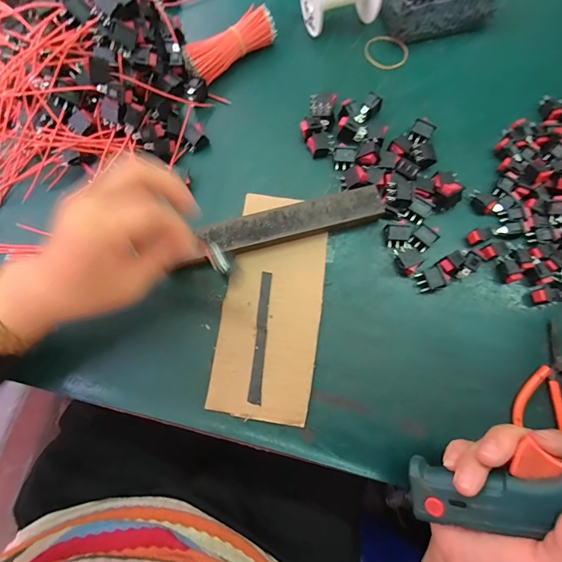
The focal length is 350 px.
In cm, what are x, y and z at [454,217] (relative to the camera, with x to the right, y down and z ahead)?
(16.5, -6.0, 33.4)

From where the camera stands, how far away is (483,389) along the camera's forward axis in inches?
11.41

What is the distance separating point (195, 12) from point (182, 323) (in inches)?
14.24

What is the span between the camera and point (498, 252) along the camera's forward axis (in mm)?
313

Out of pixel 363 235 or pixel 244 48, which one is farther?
pixel 244 48

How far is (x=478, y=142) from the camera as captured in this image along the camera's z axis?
35.9 centimetres

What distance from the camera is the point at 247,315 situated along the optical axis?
30.7 cm

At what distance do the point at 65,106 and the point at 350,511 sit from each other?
20.60 inches

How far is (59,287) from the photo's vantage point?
219 mm

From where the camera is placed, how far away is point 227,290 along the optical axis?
0.314 m

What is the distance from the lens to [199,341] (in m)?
0.306

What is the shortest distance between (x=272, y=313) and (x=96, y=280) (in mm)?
142

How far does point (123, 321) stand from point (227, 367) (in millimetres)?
106

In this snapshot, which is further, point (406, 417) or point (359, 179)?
point (359, 179)

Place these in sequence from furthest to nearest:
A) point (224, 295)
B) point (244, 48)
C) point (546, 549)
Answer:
1. point (244, 48)
2. point (224, 295)
3. point (546, 549)

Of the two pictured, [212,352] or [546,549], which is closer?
[546,549]

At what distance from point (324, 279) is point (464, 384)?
0.144 metres

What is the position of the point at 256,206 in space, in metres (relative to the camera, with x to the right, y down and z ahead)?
(-0.024, -0.071, 0.335)

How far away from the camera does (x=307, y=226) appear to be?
1.031ft

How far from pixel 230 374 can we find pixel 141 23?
0.331m

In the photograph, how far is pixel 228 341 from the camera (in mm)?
302

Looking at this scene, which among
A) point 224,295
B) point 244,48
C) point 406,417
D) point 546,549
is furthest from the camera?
point 244,48

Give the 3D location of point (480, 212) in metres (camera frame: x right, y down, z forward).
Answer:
(0.188, -0.064, 0.332)
